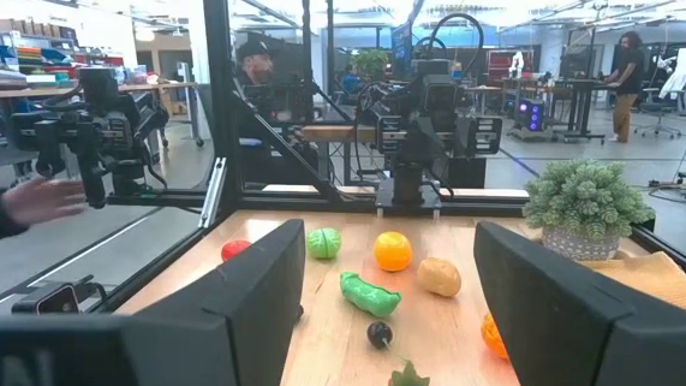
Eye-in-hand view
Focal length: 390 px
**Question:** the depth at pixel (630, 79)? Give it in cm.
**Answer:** 445.9 cm

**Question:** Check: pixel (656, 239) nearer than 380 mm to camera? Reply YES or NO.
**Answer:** NO

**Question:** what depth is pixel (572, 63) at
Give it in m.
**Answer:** 4.653 m

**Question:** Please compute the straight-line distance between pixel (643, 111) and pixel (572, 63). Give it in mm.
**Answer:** 1243 mm

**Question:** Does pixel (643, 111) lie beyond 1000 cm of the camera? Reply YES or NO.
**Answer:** NO

